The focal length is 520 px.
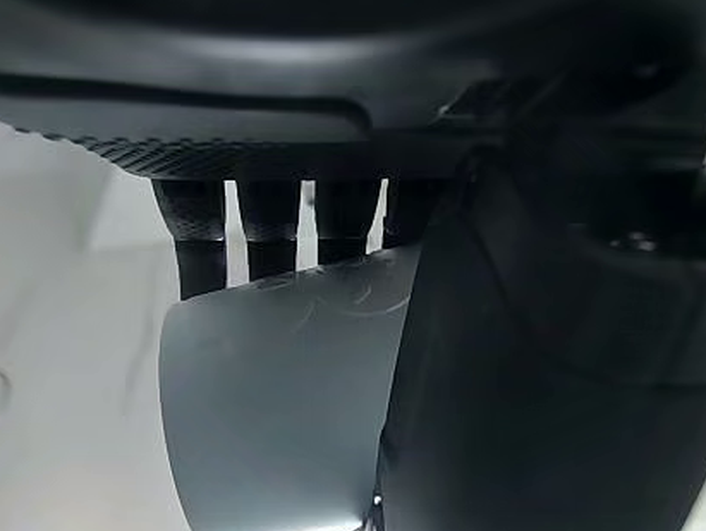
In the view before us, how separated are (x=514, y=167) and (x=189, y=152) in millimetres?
55

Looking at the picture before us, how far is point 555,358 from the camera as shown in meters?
0.063

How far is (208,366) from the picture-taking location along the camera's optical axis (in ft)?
0.336

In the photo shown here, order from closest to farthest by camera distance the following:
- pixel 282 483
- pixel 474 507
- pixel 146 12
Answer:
pixel 146 12
pixel 474 507
pixel 282 483

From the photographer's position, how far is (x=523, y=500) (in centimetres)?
7.0

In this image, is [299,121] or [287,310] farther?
[287,310]

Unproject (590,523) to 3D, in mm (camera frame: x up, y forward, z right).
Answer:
(-33, 69, 30)

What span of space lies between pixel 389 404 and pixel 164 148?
0.058m

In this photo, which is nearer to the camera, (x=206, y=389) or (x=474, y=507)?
(x=474, y=507)

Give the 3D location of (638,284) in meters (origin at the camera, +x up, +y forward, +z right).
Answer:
(-0.002, 0.057, 0.030)

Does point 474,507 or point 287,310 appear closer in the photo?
point 474,507

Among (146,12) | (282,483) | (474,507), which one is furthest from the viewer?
(282,483)

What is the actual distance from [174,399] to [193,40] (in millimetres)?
71

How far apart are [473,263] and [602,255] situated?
0.015 metres

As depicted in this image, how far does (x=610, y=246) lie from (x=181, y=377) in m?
0.081

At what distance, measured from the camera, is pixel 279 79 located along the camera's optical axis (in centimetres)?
6.0

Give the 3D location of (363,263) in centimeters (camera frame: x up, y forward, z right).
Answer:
(0.0, 11.0, 0.2)

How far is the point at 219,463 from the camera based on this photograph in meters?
0.097

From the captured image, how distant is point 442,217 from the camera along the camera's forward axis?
7.0 centimetres

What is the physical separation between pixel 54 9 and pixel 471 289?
5.6 cm

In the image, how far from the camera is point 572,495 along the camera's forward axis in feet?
0.223

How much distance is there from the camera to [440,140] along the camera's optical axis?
0.076 meters

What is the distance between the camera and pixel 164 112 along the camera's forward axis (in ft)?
0.212
